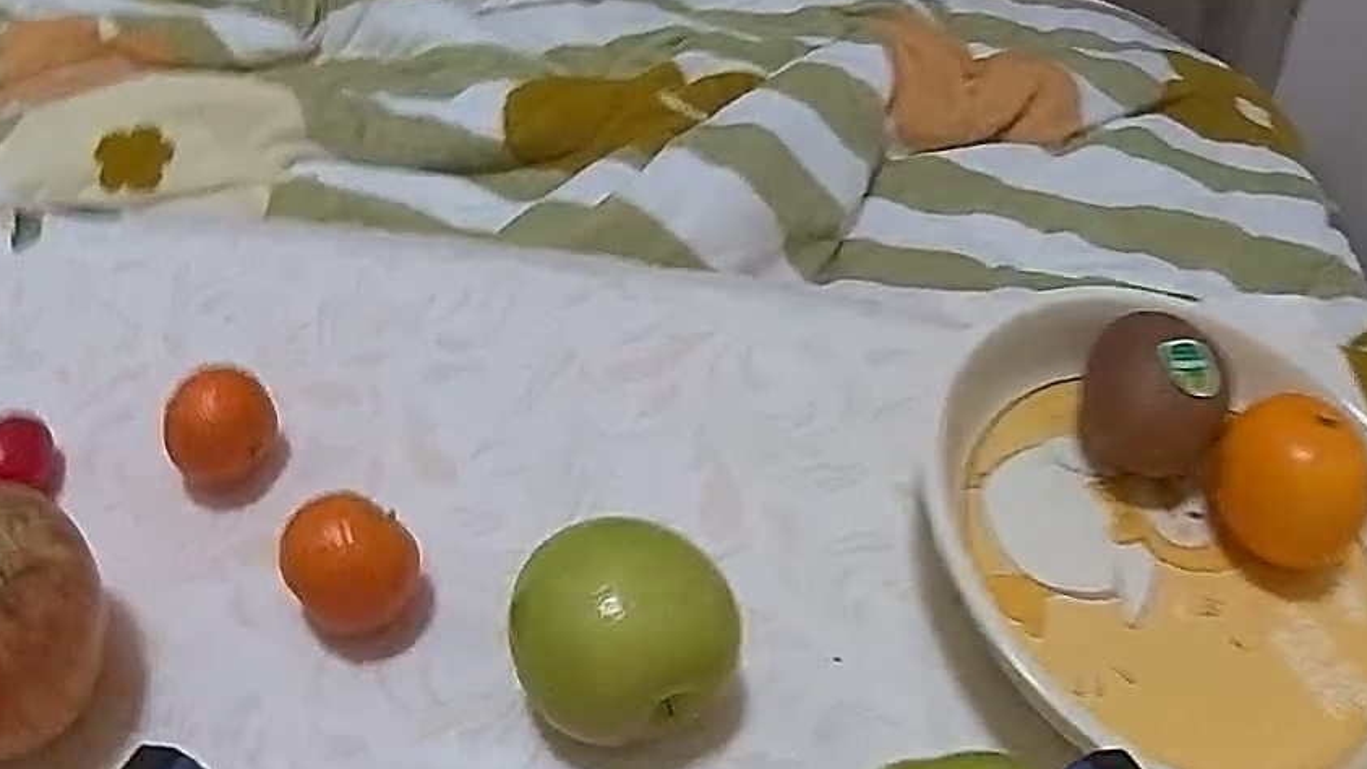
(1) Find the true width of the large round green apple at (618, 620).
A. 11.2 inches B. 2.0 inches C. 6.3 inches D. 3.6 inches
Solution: B
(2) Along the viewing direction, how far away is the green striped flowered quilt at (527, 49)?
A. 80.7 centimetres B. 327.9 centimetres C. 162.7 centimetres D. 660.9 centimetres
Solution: A
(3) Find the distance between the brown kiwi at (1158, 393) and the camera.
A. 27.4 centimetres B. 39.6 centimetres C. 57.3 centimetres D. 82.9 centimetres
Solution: A
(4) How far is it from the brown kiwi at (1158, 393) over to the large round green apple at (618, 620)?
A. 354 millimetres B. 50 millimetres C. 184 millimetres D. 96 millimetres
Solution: C
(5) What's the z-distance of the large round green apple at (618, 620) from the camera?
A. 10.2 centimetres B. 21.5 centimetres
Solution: B
